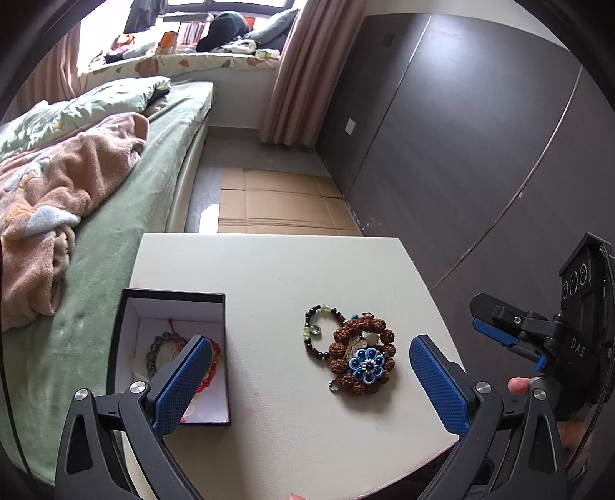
how far away is the spot at pixel column 496, row 374 from the camera in this shot
=> roughly 0.466 metres
When you look at this photo, can you tell me which of the two, the spot at pixel column 179, row 366 or the spot at pixel column 192, row 274, is positioned farther away from the camera that took it?
=> the spot at pixel column 192, row 274
What's the distance to the spot at pixel column 226, row 226 from the camera position?
=> roughly 0.934 metres
From the spot at pixel column 210, row 96, how far is the spot at pixel column 179, row 366?
=> roughly 1.368 metres
Depth of the spot at pixel column 210, row 96 minus depth of the spot at pixel column 139, row 226?
=> roughly 0.649 metres
Say how far the spot at pixel column 496, row 374 is from the spot at pixel column 192, row 274.
=> roughly 0.769 metres
What is the depth value of the spot at pixel column 166, row 397?
=> roughly 0.063 metres
